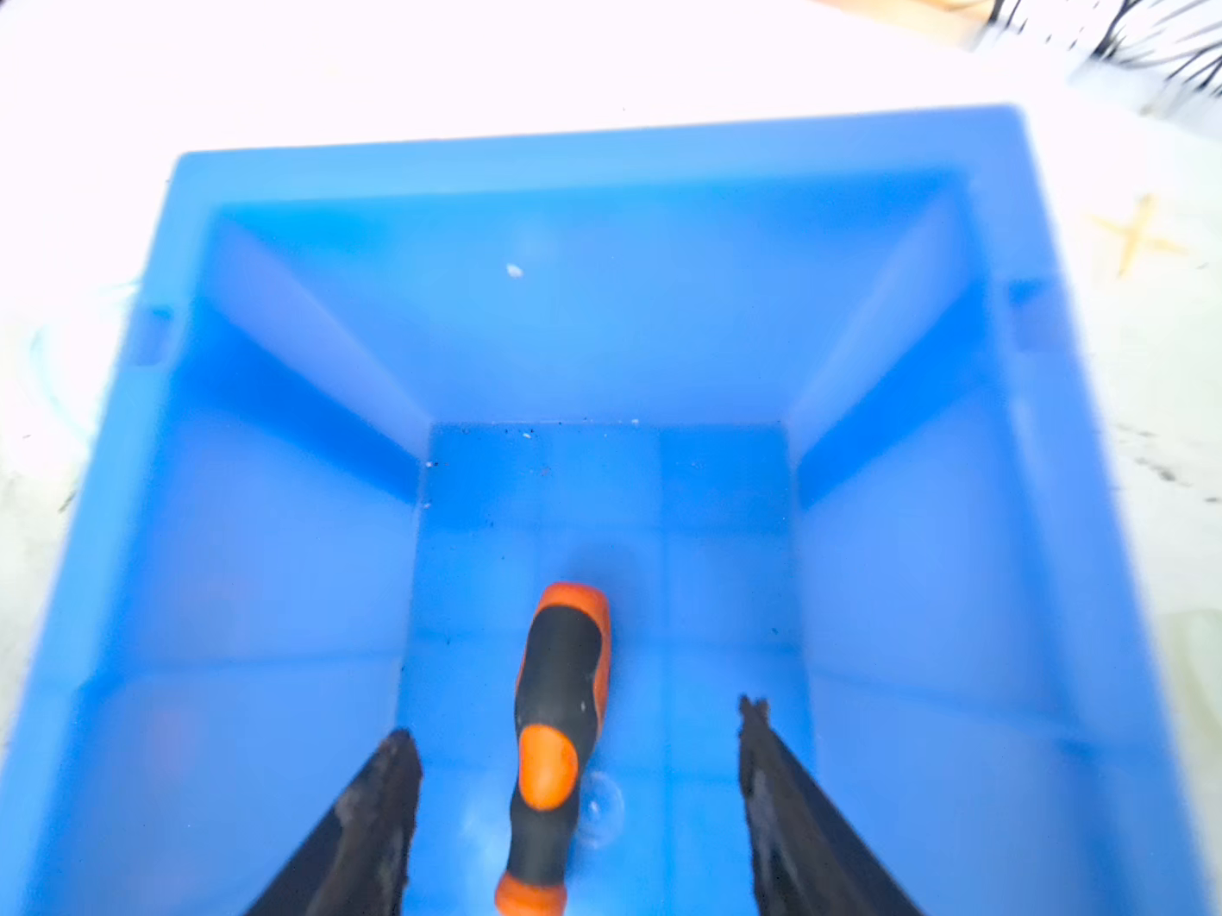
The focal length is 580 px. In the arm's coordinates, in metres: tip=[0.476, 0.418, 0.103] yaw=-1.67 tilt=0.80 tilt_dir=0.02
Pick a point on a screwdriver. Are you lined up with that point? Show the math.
Screwdriver: at (557, 689)
Spot straight below the gripper: (605, 707)
Gap right in the picture ≈ -0.013 m
Gap up in the picture ≈ 0.005 m
Picture right, in the arm's axes = (cos(yaw), sin(yaw)) = (cos(-1.67), sin(-1.67)) = (-0.099, -0.995)
Picture up, in the arm's axes = (-sin(yaw), cos(yaw)) = (0.995, -0.099)
Move = gap right × picture right + gap up × picture up = -0.013 × (-0.099, -0.995) + 0.005 × (0.995, -0.099) = (0.006, 0.012) m
New position = tip + move = (0.476, 0.418) + (0.006, 0.012) = (0.482, 0.430) m
Distance to move = √(0.006² + 0.012²) = 0.013 m
Lined up (within 0.02 m)? 0.013 < 0.02, so yes
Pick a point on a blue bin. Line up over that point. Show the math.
Blue bin: at (621, 409)
Spot straight below the gripper: (605, 707)
Gap right in the picture ≈ 0.006 m
Gap up in the picture ≈ 0.083 m
Picture right, in the arm's axes = (cos(yaw), sin(yaw)) = (cos(-1.67), sin(-1.67)) = (-0.099, -0.995)
Picture up, in the arm's axes = (-sin(yaw), cos(yaw)) = (0.995, -0.099)
Move = gap right × picture right + gap up × picture up = 0.006 × (-0.099, -0.995) + 0.083 × (0.995, -0.099) = (0.082, -0.014) m
New position = tip + move = (0.476, 0.418) + (0.082, -0.014) = (0.558, 0.404) m
Distance to move = √(0.082² + (-0.014)²) = 0.083 m
Lined up to begin with (within 0.02 m)? 0.083 ≥ 0.02, so no
